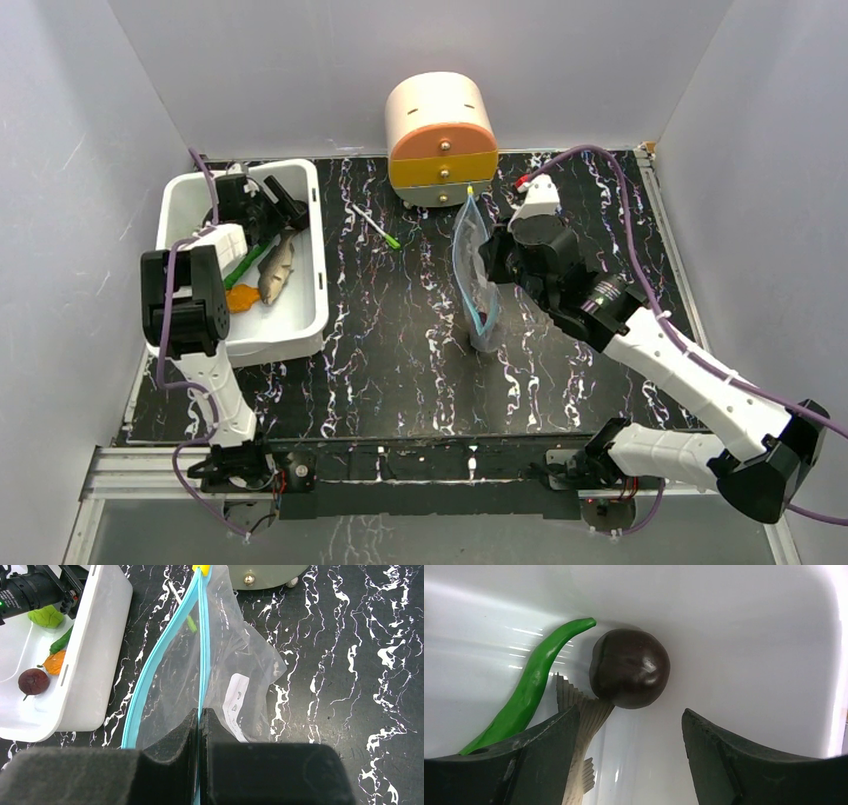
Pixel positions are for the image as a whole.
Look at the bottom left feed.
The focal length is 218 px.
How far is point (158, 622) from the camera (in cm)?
50.6
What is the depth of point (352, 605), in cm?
40.3
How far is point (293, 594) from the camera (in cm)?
43.9
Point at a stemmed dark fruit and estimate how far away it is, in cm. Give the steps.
Position in the image: (33, 680)
Edges: (30, 668), (37, 694)
Span in the image = sqrt((37 - 30)^2 + (694 - 668)^2) = 27 px
Actual span: about 6.3 cm
Depth = focal length * actual span / span in the image = 218 * 6.3 / 27 = 50.9 cm
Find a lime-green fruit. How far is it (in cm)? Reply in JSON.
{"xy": [46, 616], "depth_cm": 53.4}
